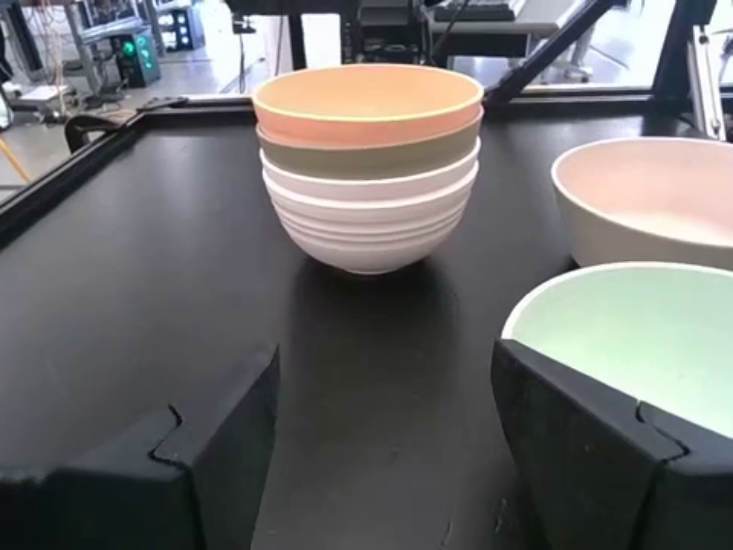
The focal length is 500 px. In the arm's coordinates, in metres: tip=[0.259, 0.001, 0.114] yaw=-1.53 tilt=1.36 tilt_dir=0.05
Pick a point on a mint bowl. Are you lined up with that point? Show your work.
Mint bowl: at (677, 352)
Spot straight below the gripper: below the picture
Gap right in the picture ~ 0.156 m
Gap up in the picture ~ 0.110 m
Picture right, in the arm's axes = (cos(yaw), sin(yaw)) = (cos(-1.53), sin(-1.53)) = (0.041, -0.999)
Picture up, in the arm's axes = (-sin(yaw), cos(yaw)) = (0.999, 0.041)
Move = gap right * picture right + gap up * picture up = 0.156 * (0.041, -0.999) + 0.110 * (0.999, 0.041) = (0.116, -0.151) m
Goal = tip + move = (0.259, 0.001) + (0.116, -0.151) = (0.375, -0.150) m
Distance to move = sqrt(0.116**2 + (-0.151)**2) = 0.190 m
Lined up (within 0.02 m)? 0.190 >= 0.02, so no
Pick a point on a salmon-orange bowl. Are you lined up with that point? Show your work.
Salmon-orange bowl: at (367, 93)
Spot straight below the gripper: below the picture
Gap right in the picture ~ 0.009 m
Gap up in the picture ~ 0.321 m
Picture right, in the arm's axes = (cos(yaw), sin(yaw)) = (cos(-1.53), sin(-1.53)) = (0.041, -0.999)
Picture up, in the arm's axes = (-sin(yaw), cos(yaw)) = (0.999, 0.041)
Move = gap right * picture right + gap up * picture up = 0.009 * (0.041, -0.999) + 0.321 * (0.999, 0.041) = (0.321, 0.004) m
Goal = tip + move = (0.259, 0.001) + (0.321, 0.004) = (0.580, 0.005) m
Distance to move = sqrt(0.321**2 + 0.004**2) = 0.321 m
Lined up (within 0.02 m)? 0.321 >= 0.02, so no
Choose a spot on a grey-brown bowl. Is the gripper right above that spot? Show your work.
Grey-brown bowl: at (370, 153)
Spot straight below the gripper: below the picture
Gap right in the picture ~ 0.005 m
Gap up in the picture ~ 0.192 m
Picture right, in the arm's axes = (cos(yaw), sin(yaw)) = (cos(-1.53), sin(-1.53)) = (0.041, -0.999)
Picture up, in the arm's axes = (-sin(yaw), cos(yaw)) = (0.999, 0.041)
Move = gap right * picture right + gap up * picture up = 0.005 * (0.041, -0.999) + 0.192 * (0.999, 0.041) = (0.192, 0.003) m
Goal = tip + move = (0.259, 0.001) + (0.192, 0.003) = (0.451, 0.004) m
Distance to move = sqrt(0.192**2 + 0.003**2) = 0.192 m
Lined up (within 0.02 m)? 0.192 >= 0.02, so no
